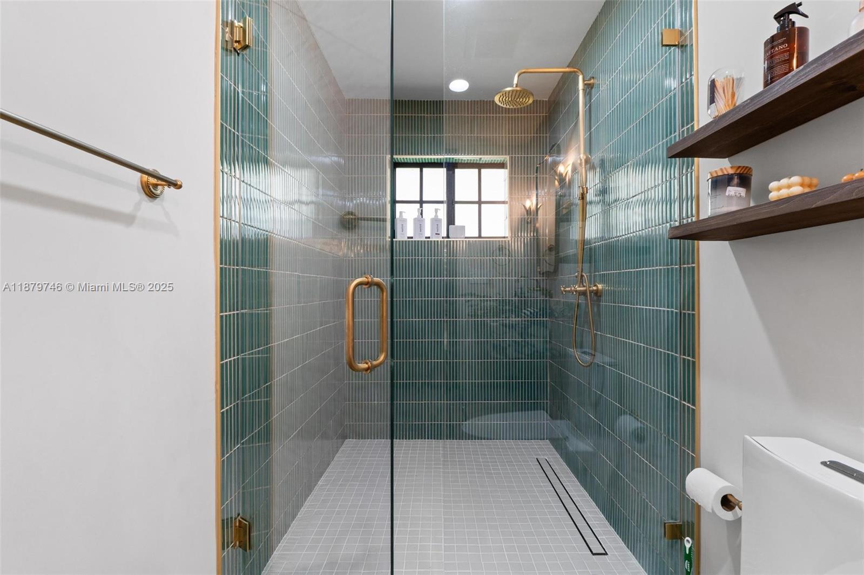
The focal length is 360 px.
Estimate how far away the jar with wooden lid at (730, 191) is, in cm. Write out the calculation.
Edge pixels: (729, 166), (729, 211)
Real span: about 10.8 cm
Span in the image = 211 - 166 = 45 px
Distance from the camera = focal length * real span / span in the image = 360 * 10.8 / 45 = 86.4 cm
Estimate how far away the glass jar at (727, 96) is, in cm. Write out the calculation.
Edge pixels: (720, 69), (720, 115)
Real span: about 11.0 cm
Span in the image = 115 - 69 = 46 px
Distance from the camera = focal length * real span / span in the image = 360 * 11.0 / 46 = 86.1 cm
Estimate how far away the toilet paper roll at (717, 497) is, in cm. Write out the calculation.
Edge pixels: (685, 479), (742, 513)
Real span: about 17.2 cm
Span in the image = sqrt((742 - 685)^2 + (513 - 479)^2) = 66 px
Distance from the camera = focal length * real span / span in the image = 360 * 17.2 / 66 = 93.8 cm
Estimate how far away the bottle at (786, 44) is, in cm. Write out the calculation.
Edge pixels: (801, 2), (764, 87)
Real span: about 18.5 cm
Span in the image = sqrt((801 - 764)^2 + (87 - 2)^2) = 93 px
Distance from the camera = focal length * real span / span in the image = 360 * 18.5 / 93 = 71.6 cm
